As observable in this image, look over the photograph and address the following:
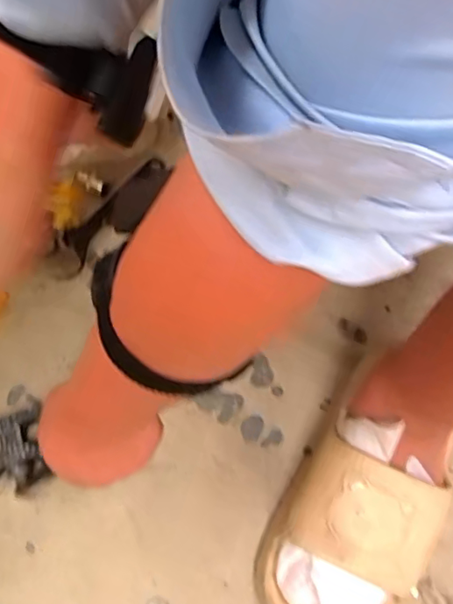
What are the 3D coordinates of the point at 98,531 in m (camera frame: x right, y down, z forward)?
(-0.115, 0.208, 0.490)

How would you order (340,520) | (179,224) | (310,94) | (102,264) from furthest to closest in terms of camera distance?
(340,520) > (102,264) > (179,224) > (310,94)

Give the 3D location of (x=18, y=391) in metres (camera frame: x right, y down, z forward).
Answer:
(-0.211, 0.091, 0.550)

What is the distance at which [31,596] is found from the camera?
0.460 m

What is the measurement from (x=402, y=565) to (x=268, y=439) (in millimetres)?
153

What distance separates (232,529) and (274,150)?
1.392ft

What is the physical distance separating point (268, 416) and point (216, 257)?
1.119 feet

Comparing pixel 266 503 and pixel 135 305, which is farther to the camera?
pixel 266 503

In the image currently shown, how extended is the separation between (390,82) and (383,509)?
384 mm

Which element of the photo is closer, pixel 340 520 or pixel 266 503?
pixel 340 520

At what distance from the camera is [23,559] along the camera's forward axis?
1.550ft

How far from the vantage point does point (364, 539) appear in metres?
0.443

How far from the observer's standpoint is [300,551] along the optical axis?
0.451 m

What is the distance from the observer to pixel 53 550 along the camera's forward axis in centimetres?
47.8

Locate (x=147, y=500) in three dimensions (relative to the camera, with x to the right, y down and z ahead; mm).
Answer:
(-73, 184, 507)

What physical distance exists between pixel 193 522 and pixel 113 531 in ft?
0.239

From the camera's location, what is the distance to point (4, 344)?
56.7 centimetres

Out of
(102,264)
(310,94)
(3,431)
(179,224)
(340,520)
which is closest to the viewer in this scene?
(310,94)

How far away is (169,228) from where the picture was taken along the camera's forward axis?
9.69 inches

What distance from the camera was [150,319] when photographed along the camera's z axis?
9.86 inches

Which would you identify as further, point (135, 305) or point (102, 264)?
point (102, 264)

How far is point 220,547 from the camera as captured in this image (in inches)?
19.45

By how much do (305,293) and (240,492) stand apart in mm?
344
